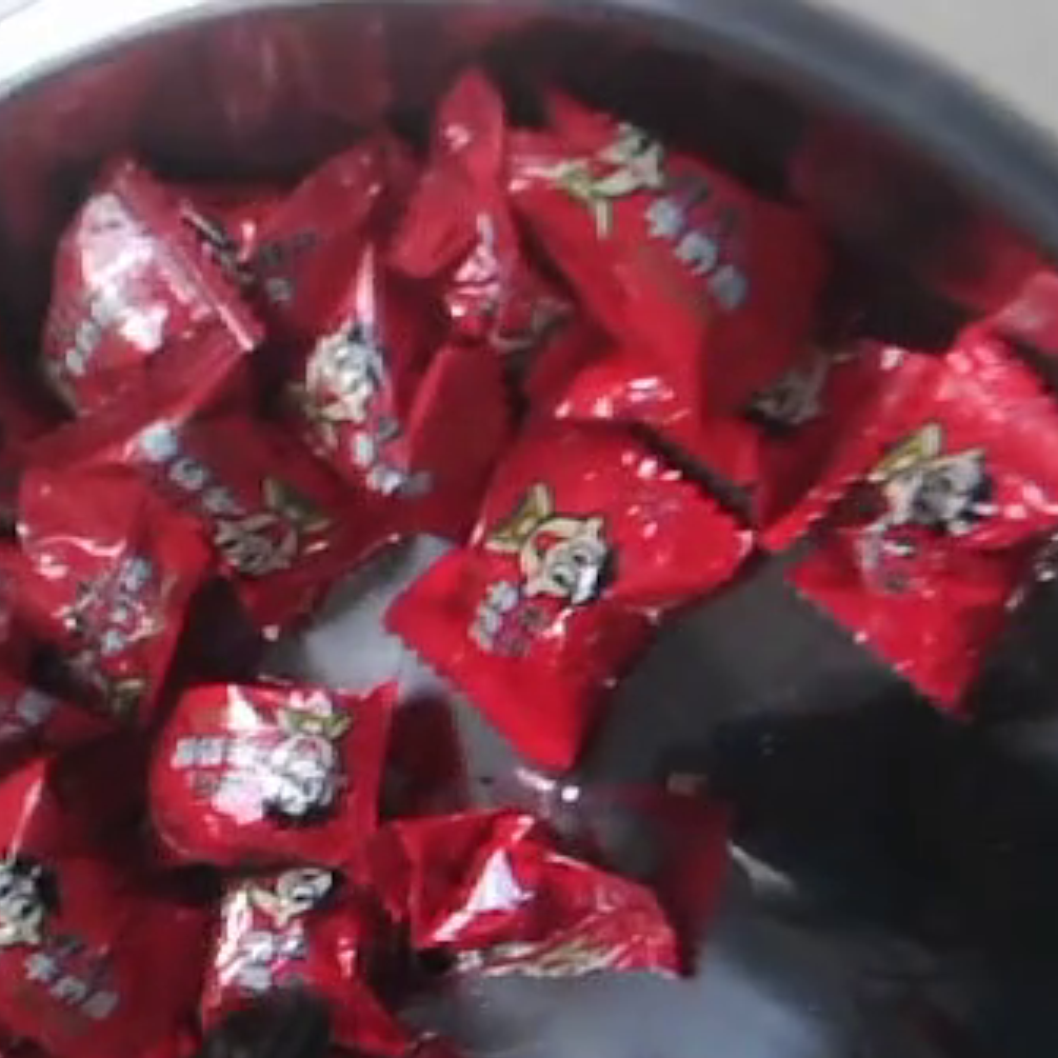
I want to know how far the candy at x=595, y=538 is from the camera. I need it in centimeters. 19.0 centimeters.
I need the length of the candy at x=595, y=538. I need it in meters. 0.039 meters.
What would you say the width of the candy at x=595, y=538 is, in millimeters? 26 millimeters.
